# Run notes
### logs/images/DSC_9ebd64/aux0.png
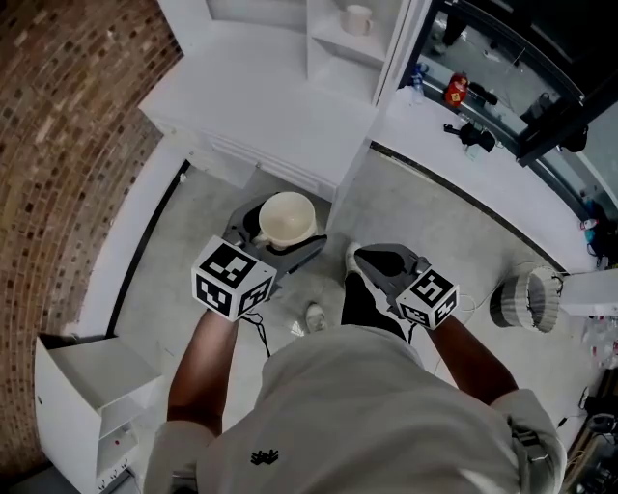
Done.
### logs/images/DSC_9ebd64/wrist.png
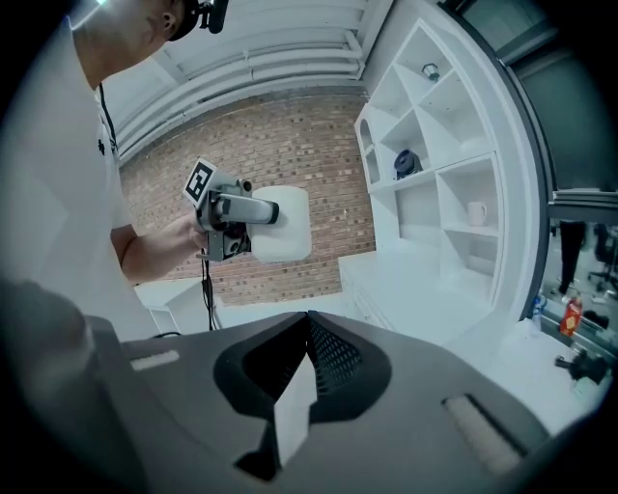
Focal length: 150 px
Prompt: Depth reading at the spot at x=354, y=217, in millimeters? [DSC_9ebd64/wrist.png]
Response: The camera is 1336mm from the spot at x=354, y=217.

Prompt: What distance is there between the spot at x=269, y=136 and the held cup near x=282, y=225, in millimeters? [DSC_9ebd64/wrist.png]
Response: ~1484mm

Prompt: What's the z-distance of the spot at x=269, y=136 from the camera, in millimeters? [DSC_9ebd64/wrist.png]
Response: That's 1201mm.

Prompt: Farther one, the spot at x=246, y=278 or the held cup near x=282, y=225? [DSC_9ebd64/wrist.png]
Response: The spot at x=246, y=278 is farther.

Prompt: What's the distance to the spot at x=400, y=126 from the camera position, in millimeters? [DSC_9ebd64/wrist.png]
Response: The depth is 624mm.

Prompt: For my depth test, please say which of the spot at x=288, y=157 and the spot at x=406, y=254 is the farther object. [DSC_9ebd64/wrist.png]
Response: The more distant is the spot at x=288, y=157.

